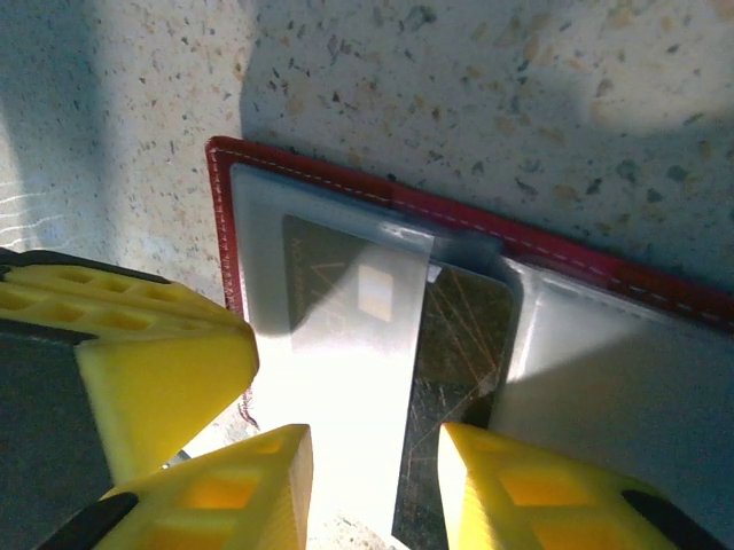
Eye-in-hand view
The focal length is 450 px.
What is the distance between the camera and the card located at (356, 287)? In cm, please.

Approximately 9.7 centimetres.

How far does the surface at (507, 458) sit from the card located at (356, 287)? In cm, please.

Close to 4.5 centimetres.

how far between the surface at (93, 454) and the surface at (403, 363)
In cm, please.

Close to 6.6 centimetres.

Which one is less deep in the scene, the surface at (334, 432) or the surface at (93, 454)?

The surface at (93, 454), it seems.

